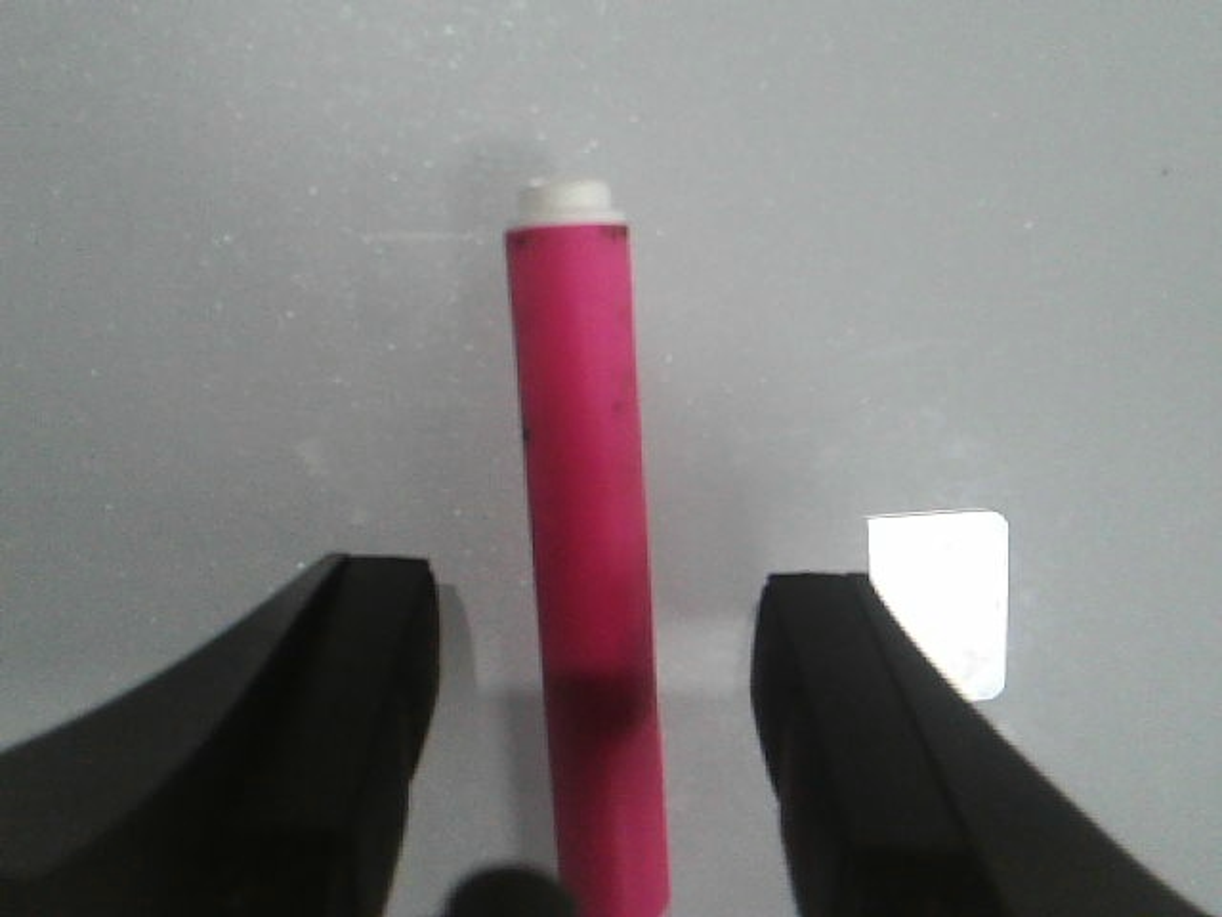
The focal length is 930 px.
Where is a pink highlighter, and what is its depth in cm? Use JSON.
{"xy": [569, 268], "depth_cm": 11.0}
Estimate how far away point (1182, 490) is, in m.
0.139
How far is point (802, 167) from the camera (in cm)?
12.7
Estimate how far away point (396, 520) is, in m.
0.128
